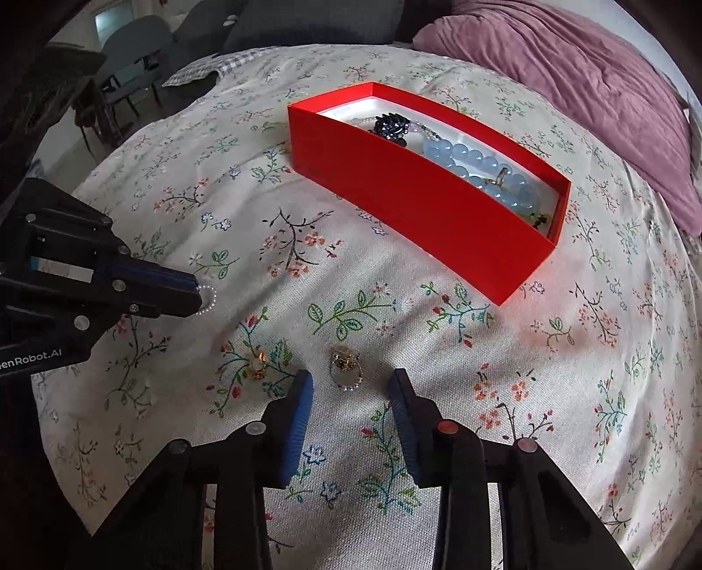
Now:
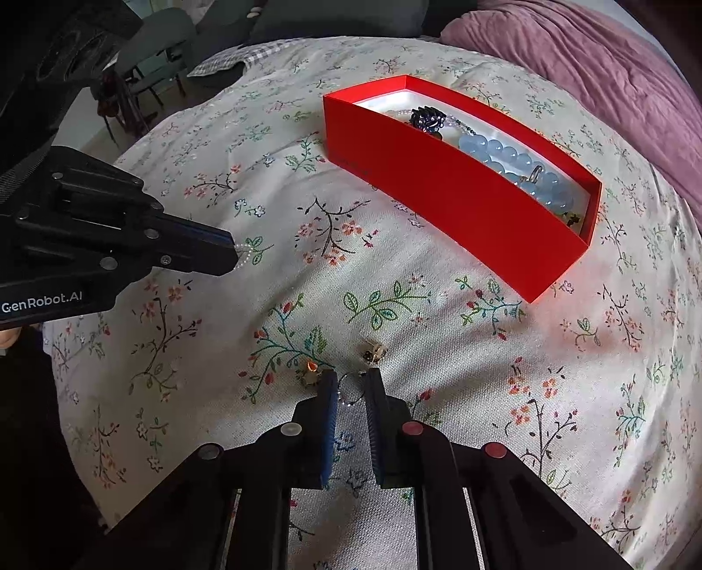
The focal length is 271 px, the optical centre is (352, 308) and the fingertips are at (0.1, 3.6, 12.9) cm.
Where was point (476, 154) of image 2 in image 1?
[439, 160]
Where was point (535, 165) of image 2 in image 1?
[501, 167]
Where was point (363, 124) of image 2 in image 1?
[326, 133]
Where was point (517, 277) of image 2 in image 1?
[484, 280]
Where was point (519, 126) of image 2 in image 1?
[486, 130]
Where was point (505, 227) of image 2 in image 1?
[470, 232]
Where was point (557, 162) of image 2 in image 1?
[525, 164]
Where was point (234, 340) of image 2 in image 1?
[202, 355]
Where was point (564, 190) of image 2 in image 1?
[531, 191]
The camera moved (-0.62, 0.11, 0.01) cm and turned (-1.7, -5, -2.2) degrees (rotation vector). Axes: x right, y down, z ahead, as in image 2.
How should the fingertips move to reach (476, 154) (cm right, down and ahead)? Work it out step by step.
Match in image 1: (439, 160)
Lens distortion: too large to triangulate
Depth by eye ~ 13.2 cm
Right of the camera ~ 7.5 cm
Down from the camera ~ -9.3 cm
Offset = (right, down, depth) - fingertips = (7.5, -9.3, 13.2) - (0.1, 3.6, 12.9) = (7.4, -12.9, 0.3) cm
Would the fingertips close on that exact spot? no
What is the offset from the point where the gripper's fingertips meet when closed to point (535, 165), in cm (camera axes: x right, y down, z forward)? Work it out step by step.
Match in image 1: (501, 167)
Lens distortion: too large to triangulate
Depth by eye ~ 12.8 cm
Right of the camera ~ 11.9 cm
Down from the camera ~ -9.3 cm
Offset = (right, down, depth) - fingertips = (11.9, -9.3, 12.8) - (0.1, 3.6, 12.9) = (11.8, -12.9, -0.1) cm
Would the fingertips close on that exact spot? no
